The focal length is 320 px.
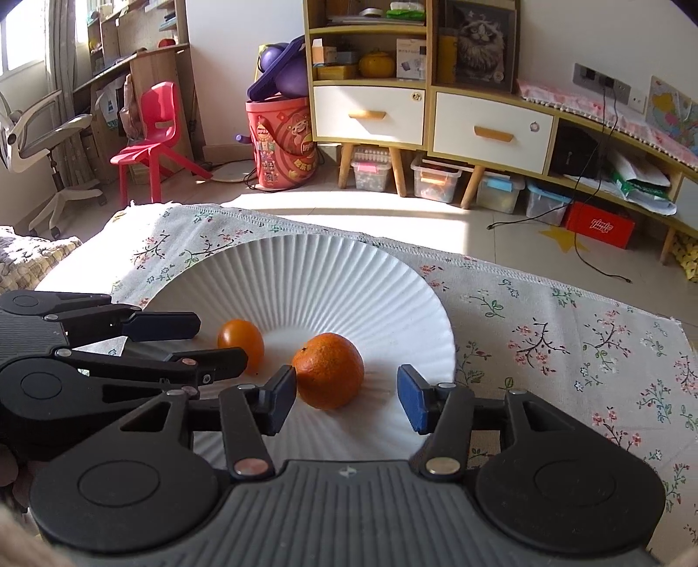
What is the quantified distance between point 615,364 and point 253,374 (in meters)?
0.29

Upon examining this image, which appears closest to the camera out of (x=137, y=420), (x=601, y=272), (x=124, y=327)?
(x=137, y=420)

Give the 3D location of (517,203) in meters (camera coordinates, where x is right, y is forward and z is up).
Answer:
(0.597, 0.995, 0.326)

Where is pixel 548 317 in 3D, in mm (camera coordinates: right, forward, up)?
(174, 242, -18)

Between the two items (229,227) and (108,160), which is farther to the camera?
(108,160)

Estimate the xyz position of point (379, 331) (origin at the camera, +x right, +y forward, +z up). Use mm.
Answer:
(21, 207, -22)

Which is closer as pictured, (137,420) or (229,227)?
(137,420)

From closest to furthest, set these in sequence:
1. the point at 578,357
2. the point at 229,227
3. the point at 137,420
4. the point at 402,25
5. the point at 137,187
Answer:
the point at 137,420 < the point at 578,357 < the point at 229,227 < the point at 402,25 < the point at 137,187

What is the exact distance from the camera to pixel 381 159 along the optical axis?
3.348 feet

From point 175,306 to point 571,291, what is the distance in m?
0.35

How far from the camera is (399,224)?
37.78 inches

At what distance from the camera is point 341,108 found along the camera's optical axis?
0.90 m

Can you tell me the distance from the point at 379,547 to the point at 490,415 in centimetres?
5.8

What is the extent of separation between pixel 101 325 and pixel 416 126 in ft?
3.15

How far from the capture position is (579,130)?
0.71 m

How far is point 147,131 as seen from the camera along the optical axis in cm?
113.2

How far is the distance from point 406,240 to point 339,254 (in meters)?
0.69

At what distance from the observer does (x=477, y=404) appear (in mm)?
86

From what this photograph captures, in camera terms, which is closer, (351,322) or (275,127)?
(351,322)

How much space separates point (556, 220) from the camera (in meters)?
0.93

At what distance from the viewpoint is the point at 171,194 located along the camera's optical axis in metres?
1.25

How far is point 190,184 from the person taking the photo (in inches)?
51.04

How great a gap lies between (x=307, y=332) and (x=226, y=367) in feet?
0.23
